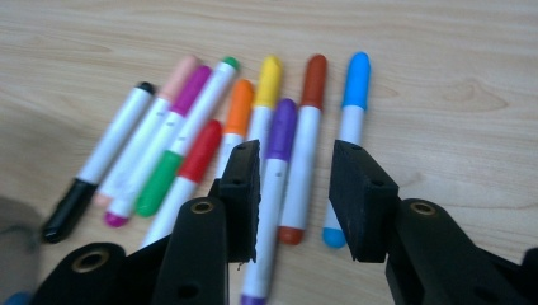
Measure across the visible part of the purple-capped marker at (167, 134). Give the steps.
True size ~ 13.4 cm
Edge pixels: (110, 226), (209, 67)
Size in the image = sqrt((209 - 110)**2 + (226 - 67)**2) = 187 px
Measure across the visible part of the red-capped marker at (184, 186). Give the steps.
True size ~ 1.5 cm
Edge pixels: (173, 180), (193, 192)
Size in the image = sqrt((193 - 173)**2 + (192 - 180)**2) = 23 px
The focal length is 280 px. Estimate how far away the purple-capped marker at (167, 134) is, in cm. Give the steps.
Depth = focal length * true size / size in the image = 280 * 13.4 / 187 = 20.1 cm
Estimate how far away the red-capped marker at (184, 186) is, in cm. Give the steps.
Depth = focal length * true size / size in the image = 280 * 1.5 / 23 = 18.3 cm
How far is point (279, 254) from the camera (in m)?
0.169
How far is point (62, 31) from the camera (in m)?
0.288
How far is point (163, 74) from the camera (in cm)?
24.0
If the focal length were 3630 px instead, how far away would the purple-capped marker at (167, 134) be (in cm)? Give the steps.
Depth = focal length * true size / size in the image = 3630 * 13.4 / 187 = 260.1 cm
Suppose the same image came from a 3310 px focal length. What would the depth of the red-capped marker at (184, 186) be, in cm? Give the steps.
Depth = focal length * true size / size in the image = 3310 * 1.5 / 23 = 215.9 cm
